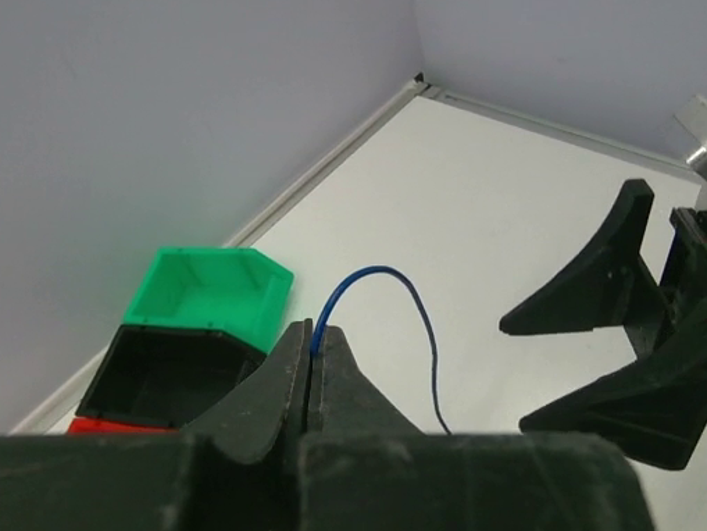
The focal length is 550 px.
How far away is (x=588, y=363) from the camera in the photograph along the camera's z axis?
0.581 metres

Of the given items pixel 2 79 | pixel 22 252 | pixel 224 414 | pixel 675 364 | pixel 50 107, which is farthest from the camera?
pixel 22 252

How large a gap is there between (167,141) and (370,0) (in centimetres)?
38.8

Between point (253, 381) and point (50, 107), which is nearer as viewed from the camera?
point (253, 381)

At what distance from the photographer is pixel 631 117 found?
0.776 meters

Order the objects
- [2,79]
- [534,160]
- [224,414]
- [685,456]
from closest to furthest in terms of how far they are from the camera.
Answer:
[224,414], [685,456], [2,79], [534,160]

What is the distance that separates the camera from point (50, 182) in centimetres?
58.9

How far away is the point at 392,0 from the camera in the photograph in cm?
86.3

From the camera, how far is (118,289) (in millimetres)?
715

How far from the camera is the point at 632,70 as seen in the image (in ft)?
2.399

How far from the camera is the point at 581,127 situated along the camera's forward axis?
2.775 ft

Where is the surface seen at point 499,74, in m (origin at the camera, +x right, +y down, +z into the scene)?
(0.235, -0.308, 0.883)

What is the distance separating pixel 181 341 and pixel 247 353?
8.4cm

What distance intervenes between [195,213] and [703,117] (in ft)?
2.091

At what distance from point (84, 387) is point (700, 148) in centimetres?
73.0

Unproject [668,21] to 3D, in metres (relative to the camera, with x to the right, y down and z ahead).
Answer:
(0.379, -0.293, 0.662)

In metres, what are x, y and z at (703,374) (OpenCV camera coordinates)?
(0.152, 0.047, 0.238)

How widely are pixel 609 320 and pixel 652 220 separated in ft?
1.306

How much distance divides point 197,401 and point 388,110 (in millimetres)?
580

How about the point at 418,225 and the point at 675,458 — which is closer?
the point at 675,458

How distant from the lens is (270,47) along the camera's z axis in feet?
2.395

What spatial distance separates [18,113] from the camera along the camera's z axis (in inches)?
21.14

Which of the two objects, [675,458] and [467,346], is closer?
[675,458]
